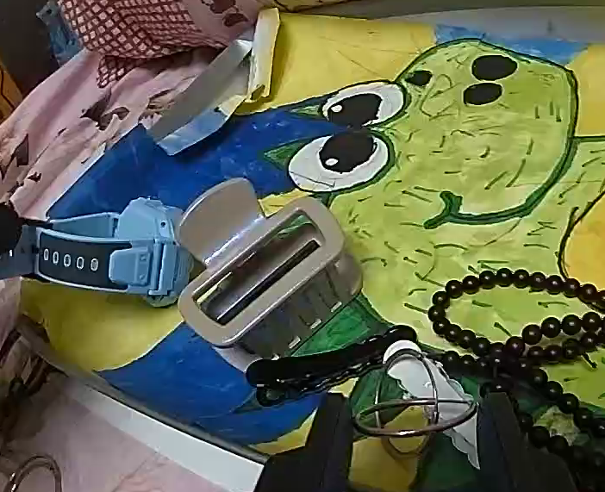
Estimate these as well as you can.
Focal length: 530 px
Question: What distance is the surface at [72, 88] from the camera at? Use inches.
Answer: That's 18.5 inches.

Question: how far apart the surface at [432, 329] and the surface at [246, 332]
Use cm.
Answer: Around 5.9 centimetres.

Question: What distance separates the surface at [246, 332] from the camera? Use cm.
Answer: The surface at [246, 332] sits about 16.4 centimetres away.

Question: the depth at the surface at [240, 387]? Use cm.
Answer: 18.1 centimetres.

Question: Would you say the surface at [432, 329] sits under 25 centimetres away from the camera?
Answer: Yes

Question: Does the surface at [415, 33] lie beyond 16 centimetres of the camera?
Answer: Yes

